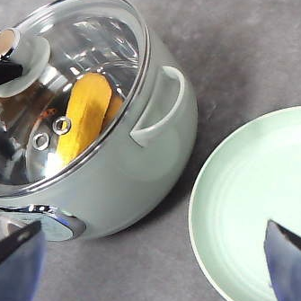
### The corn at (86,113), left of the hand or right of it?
left

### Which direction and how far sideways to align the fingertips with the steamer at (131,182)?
left by 0.8 inches

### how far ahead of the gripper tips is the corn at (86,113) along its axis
12.0 inches

